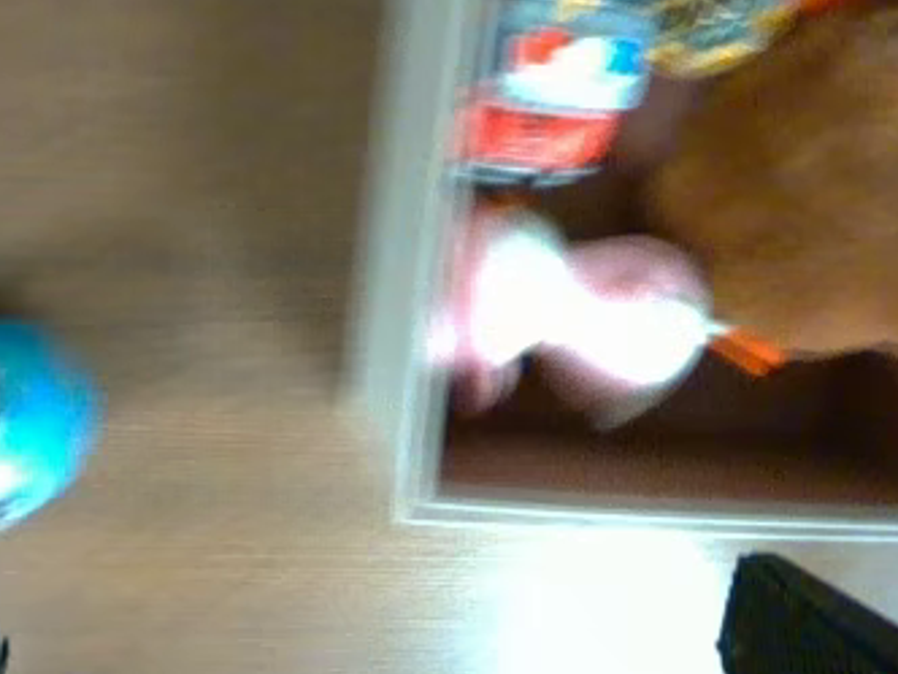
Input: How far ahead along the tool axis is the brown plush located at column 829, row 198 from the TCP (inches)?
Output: About 6.6 in
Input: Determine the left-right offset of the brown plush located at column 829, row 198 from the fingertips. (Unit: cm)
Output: Right by 13.1 cm
